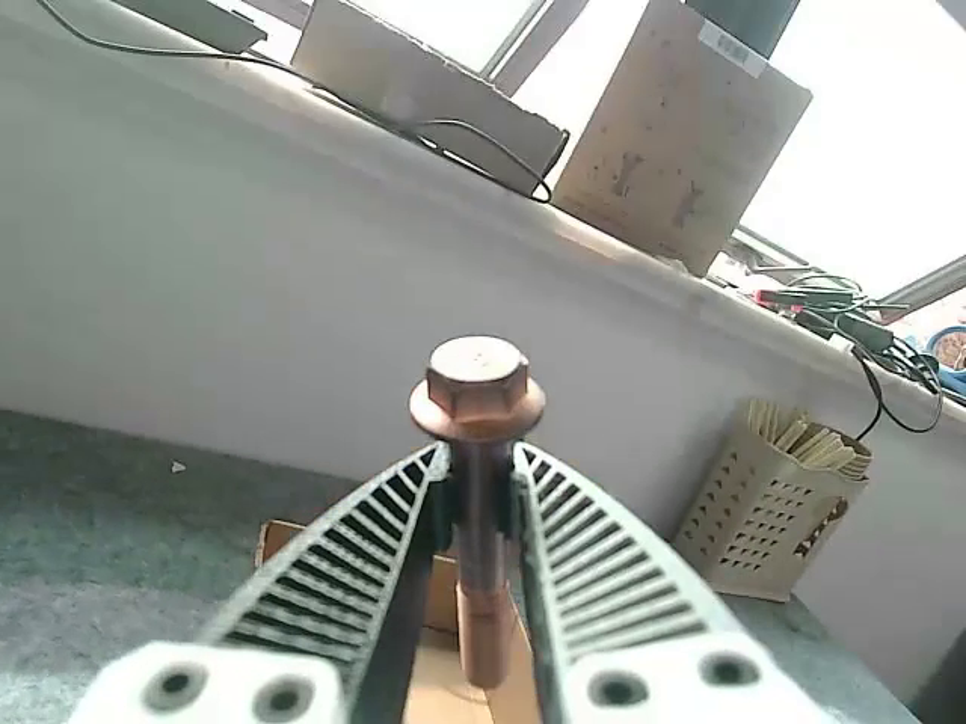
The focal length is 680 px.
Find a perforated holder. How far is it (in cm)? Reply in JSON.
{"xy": [770, 498], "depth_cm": 65.7}
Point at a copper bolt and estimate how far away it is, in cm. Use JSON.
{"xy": [476, 453], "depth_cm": 11.8}
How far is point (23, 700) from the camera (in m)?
0.284
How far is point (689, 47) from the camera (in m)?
0.557
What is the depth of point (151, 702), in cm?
7.1
